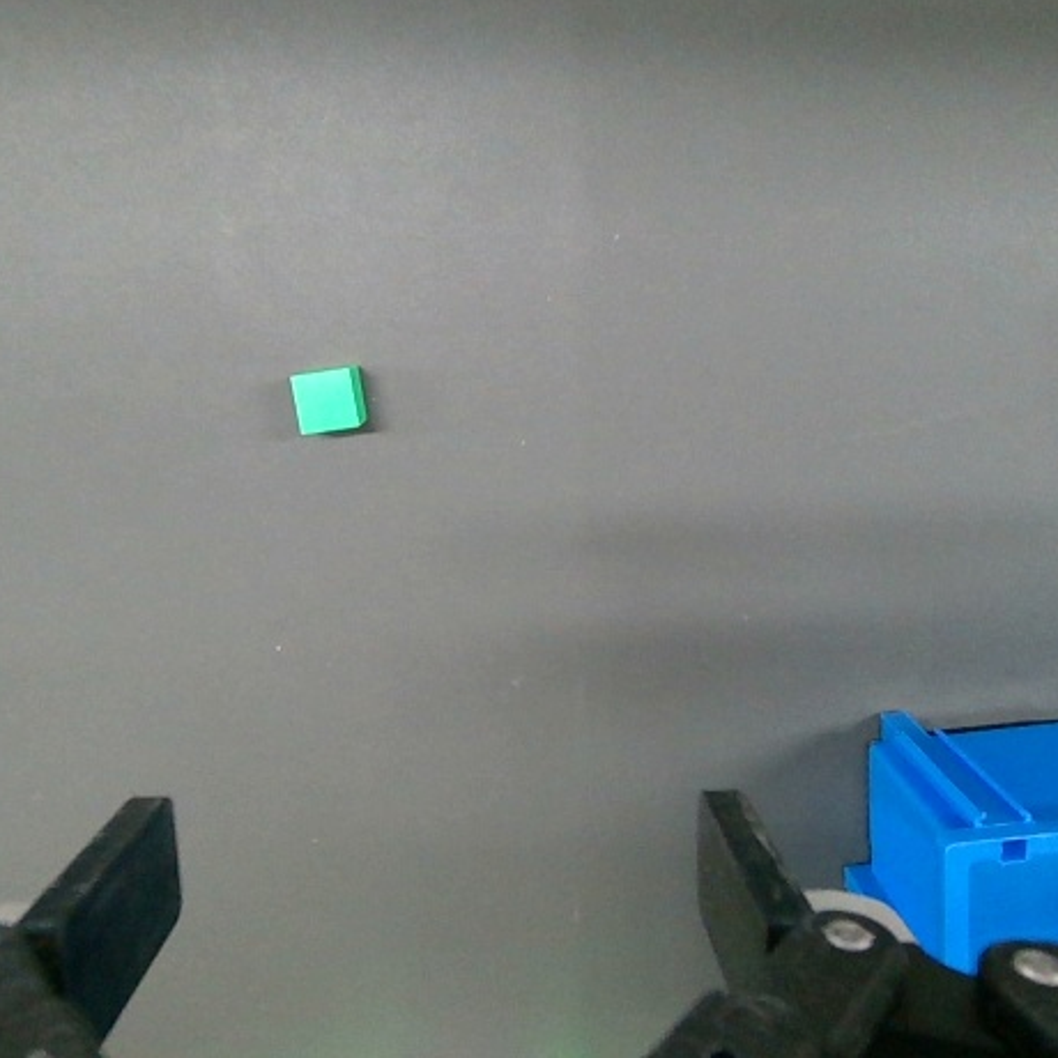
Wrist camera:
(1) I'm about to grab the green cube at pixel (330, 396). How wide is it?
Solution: 4.4 centimetres
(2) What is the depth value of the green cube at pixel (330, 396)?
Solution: 54.3 centimetres
